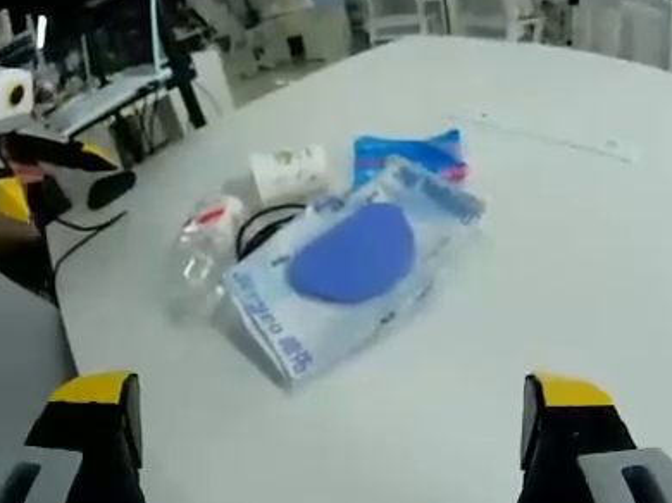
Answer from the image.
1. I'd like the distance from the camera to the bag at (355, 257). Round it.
11 inches
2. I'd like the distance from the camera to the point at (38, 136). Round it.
11 inches
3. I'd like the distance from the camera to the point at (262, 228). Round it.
14 inches
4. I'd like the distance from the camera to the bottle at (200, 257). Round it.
12 inches
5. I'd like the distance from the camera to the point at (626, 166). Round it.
13 inches
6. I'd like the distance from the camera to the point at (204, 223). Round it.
12 inches
